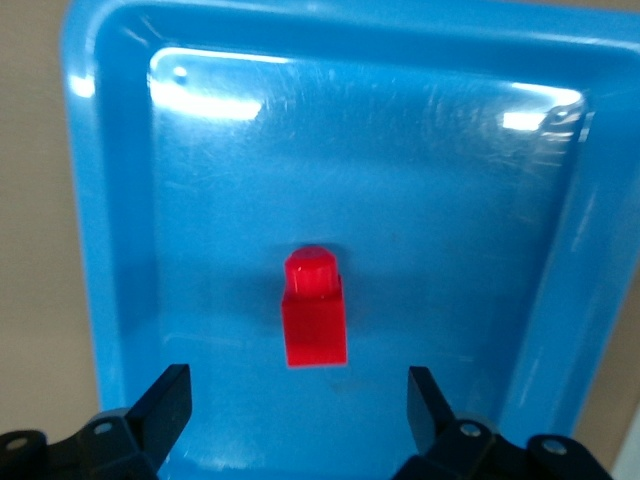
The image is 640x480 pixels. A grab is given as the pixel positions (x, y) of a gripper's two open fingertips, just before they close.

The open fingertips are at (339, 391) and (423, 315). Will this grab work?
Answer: No

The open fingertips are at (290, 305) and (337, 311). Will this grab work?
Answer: No

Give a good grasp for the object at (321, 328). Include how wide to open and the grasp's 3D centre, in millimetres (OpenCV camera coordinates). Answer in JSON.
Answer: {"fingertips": [[265, 300], [362, 296]], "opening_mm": 52, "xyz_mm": [-5, 29, 209]}

